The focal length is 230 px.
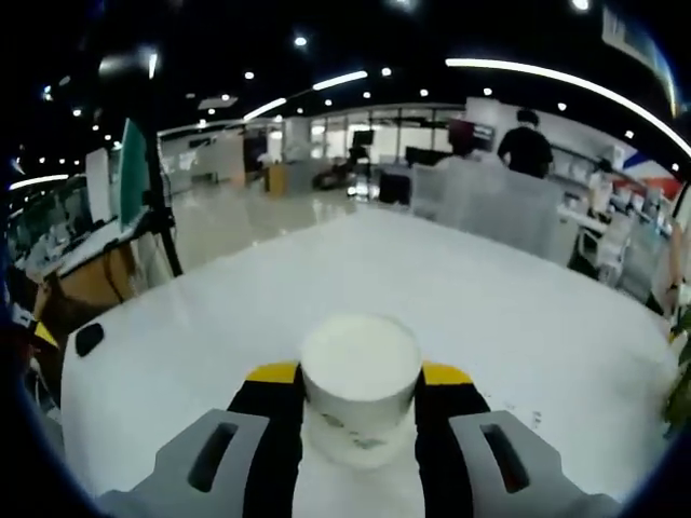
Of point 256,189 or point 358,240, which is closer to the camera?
point 358,240

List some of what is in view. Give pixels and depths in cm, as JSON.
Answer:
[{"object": "white table", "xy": [518, 302], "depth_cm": 38.2}, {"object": "white paper cup", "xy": [360, 372], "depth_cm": 8.3}]

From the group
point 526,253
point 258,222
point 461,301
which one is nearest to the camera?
point 461,301

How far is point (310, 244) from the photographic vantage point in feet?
2.022

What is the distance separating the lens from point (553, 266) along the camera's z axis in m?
0.531

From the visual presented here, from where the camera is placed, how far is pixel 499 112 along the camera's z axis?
3139 millimetres

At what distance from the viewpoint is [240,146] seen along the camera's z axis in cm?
478.3

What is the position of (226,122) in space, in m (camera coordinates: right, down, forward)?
(-3.343, -3.615, 4.362)

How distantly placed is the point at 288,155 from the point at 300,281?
5453 mm

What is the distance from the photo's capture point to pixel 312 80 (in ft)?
11.674

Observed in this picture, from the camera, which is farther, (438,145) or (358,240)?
(438,145)

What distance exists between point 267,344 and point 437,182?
5.595ft

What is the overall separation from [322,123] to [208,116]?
10.199 feet

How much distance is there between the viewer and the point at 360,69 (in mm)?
3079

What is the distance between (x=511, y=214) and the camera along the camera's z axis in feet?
2.113

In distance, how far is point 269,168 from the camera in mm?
4712

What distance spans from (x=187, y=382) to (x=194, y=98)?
18.336ft

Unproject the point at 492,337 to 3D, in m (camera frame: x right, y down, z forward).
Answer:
(0.218, 0.119, 0.306)
